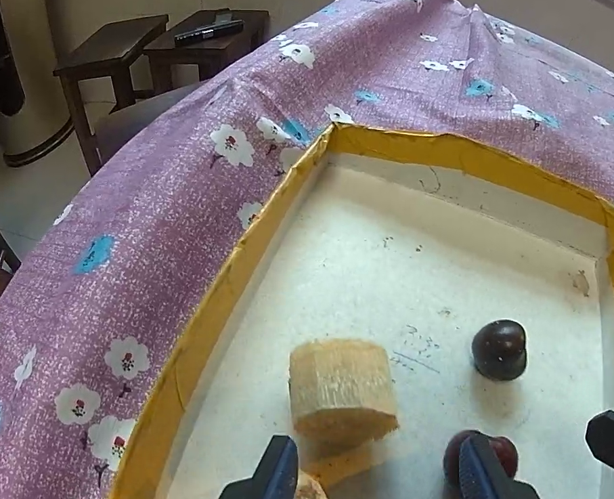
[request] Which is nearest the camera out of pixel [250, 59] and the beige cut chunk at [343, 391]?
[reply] beige cut chunk at [343, 391]
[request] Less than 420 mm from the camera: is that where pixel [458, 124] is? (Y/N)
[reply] Y
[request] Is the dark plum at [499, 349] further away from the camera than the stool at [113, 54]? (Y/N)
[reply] N
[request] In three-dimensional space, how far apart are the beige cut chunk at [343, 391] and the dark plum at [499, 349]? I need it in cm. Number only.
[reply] 7.1
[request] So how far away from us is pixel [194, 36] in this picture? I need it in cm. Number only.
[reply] 103.2
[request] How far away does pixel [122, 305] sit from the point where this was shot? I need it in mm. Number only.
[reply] 161
